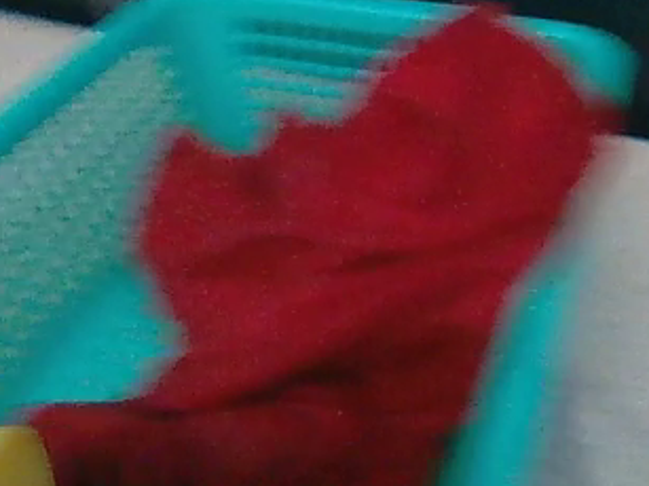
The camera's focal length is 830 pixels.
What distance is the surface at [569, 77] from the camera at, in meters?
0.279 m

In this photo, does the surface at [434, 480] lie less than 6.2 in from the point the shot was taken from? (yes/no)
No

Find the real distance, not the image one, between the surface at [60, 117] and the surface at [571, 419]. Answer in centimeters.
27.5 cm

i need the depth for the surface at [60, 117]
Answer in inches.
16.2 in

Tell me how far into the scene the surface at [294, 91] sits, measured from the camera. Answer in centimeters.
48.2 cm

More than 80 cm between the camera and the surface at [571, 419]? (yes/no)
No

